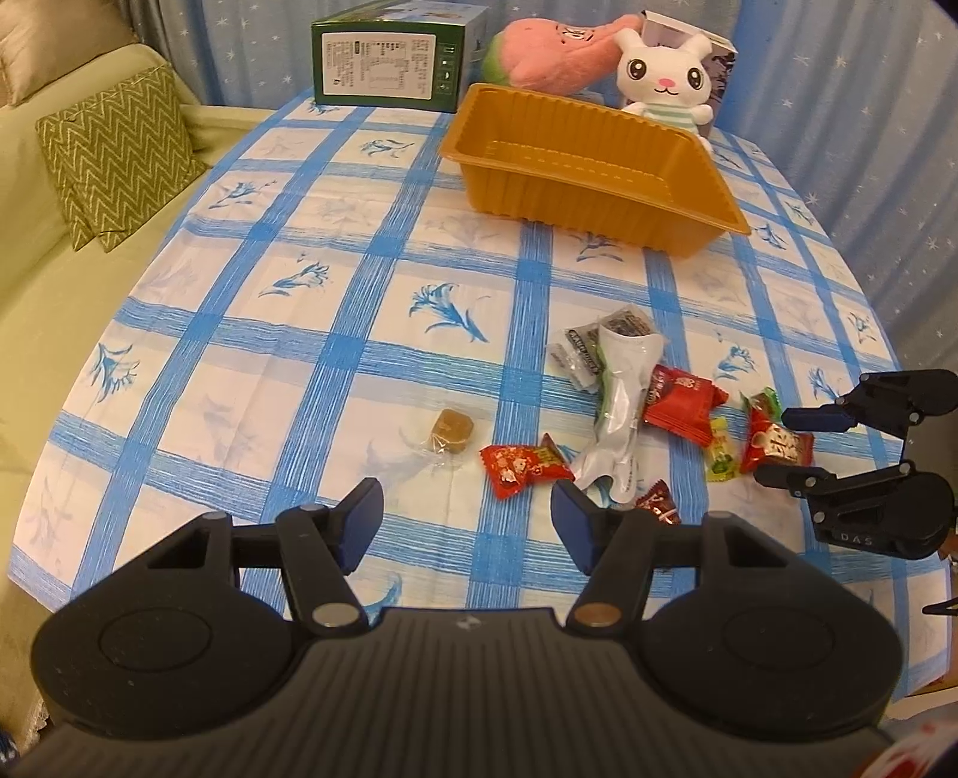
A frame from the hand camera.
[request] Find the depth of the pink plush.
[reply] 47.4 centimetres
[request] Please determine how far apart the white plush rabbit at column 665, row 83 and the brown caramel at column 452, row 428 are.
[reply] 48.5 centimetres
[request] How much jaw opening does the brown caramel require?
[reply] 2.3 centimetres
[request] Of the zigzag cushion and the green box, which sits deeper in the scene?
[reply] the zigzag cushion
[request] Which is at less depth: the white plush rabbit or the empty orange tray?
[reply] the empty orange tray
